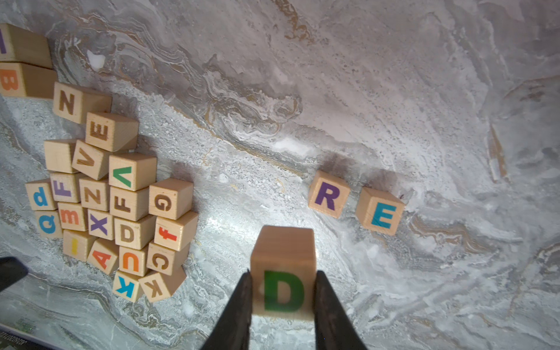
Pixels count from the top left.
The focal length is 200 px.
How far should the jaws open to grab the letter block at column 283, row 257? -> About 2.8cm.
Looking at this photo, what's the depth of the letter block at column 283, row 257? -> About 8.6cm.
